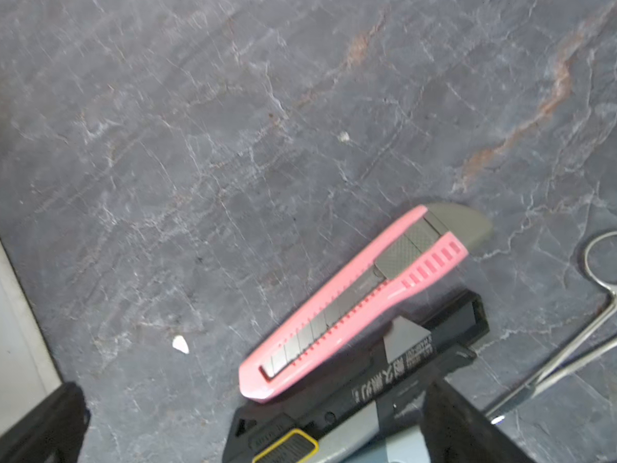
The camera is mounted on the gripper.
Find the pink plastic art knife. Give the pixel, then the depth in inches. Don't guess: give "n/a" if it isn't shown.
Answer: 354,304, 8.2 inches
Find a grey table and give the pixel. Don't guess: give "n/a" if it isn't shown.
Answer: 280,67
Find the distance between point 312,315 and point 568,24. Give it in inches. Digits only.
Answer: 8.4
